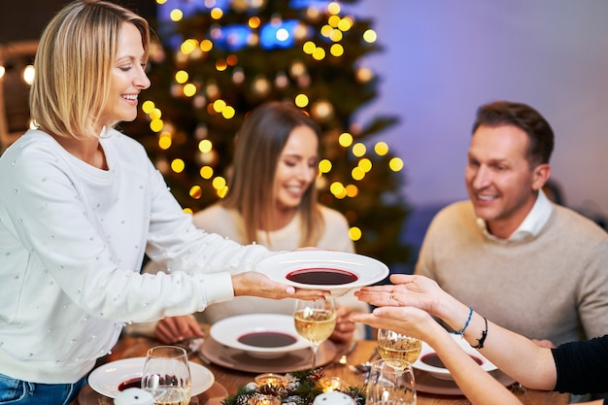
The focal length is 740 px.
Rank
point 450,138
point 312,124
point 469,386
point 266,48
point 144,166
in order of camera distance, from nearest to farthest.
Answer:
point 469,386, point 144,166, point 312,124, point 266,48, point 450,138

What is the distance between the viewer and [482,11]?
498 cm

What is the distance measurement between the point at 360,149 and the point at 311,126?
1.28 meters

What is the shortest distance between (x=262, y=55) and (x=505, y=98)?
5.79 ft

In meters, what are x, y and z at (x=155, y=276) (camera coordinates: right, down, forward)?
(-0.35, 0.17, 1.73)

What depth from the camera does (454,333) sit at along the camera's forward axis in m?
2.32

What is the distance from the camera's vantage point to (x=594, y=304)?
2438mm

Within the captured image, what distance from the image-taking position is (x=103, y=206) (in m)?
1.89

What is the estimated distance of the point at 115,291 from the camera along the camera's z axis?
165cm

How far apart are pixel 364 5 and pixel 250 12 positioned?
1294mm

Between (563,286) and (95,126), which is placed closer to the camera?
(95,126)

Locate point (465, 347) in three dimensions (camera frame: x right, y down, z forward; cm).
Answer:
(48, 43, 216)

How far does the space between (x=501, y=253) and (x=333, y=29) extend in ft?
6.56

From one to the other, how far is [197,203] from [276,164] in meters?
1.31

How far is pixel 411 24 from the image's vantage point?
16.9 ft

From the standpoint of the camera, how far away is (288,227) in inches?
120

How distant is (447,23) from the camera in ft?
16.6

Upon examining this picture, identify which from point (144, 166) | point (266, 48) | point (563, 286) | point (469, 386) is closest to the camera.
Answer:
point (469, 386)

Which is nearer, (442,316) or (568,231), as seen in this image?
(442,316)

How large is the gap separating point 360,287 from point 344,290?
3.7 inches

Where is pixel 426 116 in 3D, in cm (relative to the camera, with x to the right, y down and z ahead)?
(87, -61, 521)

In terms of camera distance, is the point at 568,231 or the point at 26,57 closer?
the point at 568,231

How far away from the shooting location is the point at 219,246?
2.12 metres
